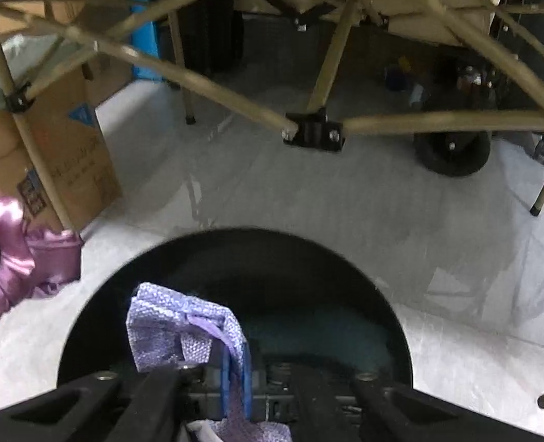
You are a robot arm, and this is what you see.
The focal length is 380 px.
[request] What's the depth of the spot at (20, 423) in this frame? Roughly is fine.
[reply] 5 cm.
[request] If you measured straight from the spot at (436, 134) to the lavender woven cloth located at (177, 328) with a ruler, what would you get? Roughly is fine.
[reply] 72 cm.
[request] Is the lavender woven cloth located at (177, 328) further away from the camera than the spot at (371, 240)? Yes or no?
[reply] No.
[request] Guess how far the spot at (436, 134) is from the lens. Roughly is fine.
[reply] 71 cm.
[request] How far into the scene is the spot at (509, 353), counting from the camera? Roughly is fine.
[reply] 48 cm.
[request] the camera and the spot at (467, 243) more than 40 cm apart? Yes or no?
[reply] Yes.
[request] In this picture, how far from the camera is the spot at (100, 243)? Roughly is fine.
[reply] 64 cm.
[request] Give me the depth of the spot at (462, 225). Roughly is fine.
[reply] 66 cm.
